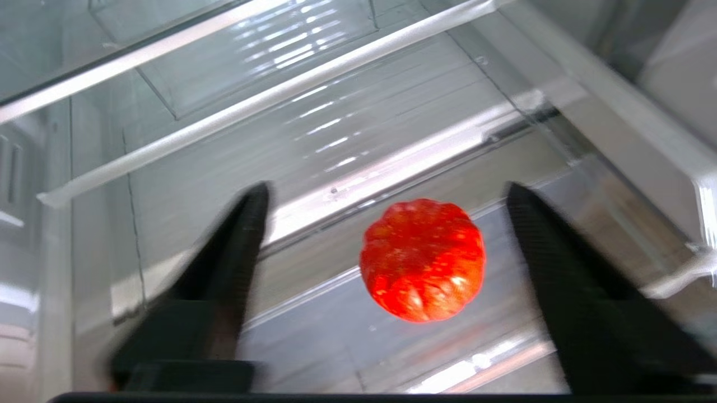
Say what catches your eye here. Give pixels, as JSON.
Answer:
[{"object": "fruit", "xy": [423, 259]}]

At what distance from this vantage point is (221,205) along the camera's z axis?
13.12 inches
